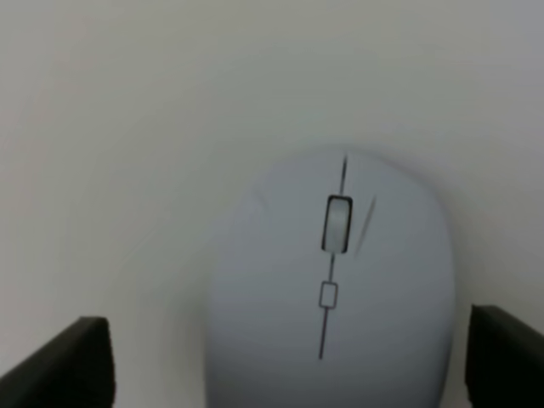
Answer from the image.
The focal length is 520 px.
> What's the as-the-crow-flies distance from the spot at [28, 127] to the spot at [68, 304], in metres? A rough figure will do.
Roughly 0.07 meters
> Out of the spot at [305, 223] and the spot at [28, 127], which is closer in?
The spot at [305, 223]
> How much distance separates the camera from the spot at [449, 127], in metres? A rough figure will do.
Roughly 0.18 meters
